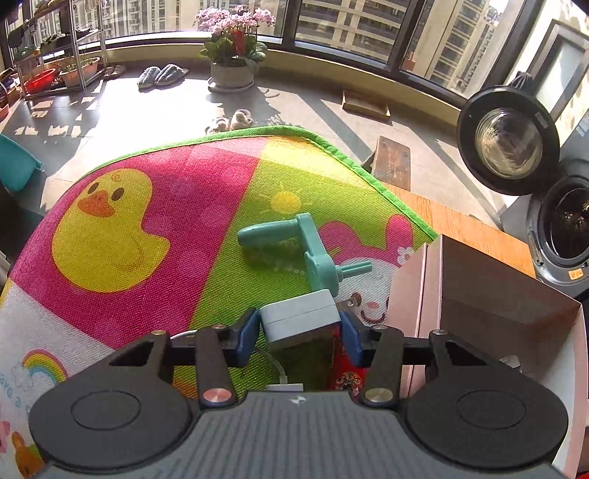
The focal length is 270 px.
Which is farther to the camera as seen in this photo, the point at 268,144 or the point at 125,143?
the point at 125,143

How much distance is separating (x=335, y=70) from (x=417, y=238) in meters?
1.613

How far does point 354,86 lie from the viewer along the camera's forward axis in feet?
4.885

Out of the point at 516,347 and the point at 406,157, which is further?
the point at 406,157

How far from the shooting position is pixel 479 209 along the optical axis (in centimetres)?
120.3

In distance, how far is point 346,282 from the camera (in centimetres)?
20.5

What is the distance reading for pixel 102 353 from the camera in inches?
5.65

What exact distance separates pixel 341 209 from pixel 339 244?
0.037 meters

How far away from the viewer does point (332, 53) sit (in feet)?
4.517

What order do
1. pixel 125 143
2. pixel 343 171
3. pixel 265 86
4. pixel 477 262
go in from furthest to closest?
pixel 265 86 → pixel 125 143 → pixel 343 171 → pixel 477 262

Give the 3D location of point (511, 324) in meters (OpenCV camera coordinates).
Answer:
(0.211, 0.074, 0.204)

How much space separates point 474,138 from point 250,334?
50.28 inches

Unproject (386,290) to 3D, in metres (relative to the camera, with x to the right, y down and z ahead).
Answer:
(0.069, 0.032, 0.206)

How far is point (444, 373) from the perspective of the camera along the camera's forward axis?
6.1 centimetres

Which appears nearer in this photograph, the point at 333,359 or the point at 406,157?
the point at 333,359

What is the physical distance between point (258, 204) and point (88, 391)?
0.197m

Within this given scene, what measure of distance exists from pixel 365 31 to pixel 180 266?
1.807 metres

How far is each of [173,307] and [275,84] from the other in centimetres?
165.7

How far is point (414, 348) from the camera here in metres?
0.084

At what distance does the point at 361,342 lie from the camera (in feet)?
0.307

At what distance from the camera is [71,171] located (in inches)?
35.43

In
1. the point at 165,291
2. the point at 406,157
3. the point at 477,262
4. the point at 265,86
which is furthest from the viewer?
the point at 265,86

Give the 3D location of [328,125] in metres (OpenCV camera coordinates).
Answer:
(0.153, -0.632, 1.299)
